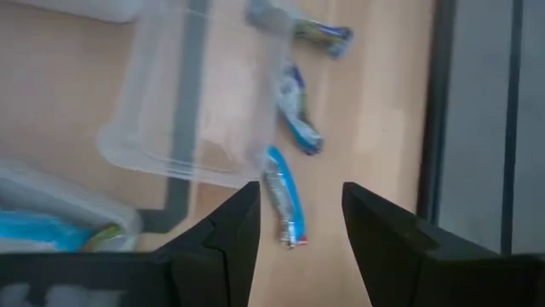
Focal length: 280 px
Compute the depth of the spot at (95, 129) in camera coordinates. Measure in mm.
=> 295 mm
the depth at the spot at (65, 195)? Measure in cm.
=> 28.5 cm
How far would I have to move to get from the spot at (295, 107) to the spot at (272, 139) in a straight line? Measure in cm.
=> 4.7 cm
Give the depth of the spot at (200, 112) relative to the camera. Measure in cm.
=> 32.0 cm
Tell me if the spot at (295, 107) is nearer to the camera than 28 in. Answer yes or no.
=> Yes
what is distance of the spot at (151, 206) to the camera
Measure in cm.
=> 30.5 cm
